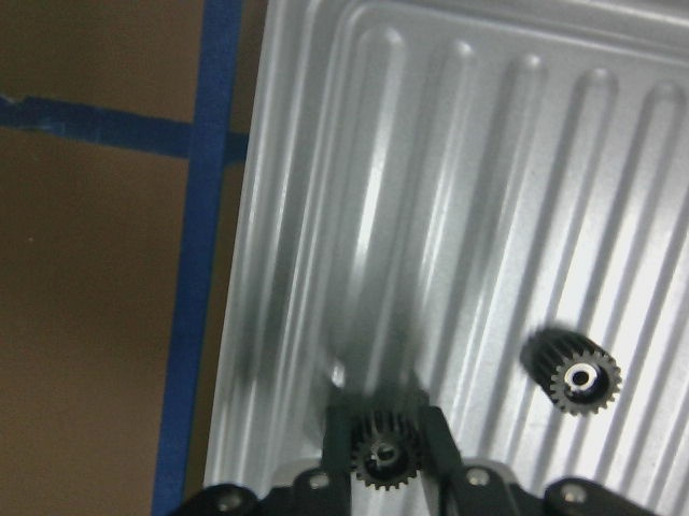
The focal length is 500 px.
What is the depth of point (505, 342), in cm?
15.3
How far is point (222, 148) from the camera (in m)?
0.141
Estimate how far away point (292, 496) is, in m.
0.105
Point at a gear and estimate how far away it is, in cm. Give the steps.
Position in the image: (385, 445)
Opposite edges: (386, 411), (386, 489)
Apparent span = 489 − 411 = 78 px
Actual span ≈ 2.2 cm
Distance from the camera = focal length × actual span ÷ apparent span = 500 × 2.2 ÷ 78 = 14.1 cm
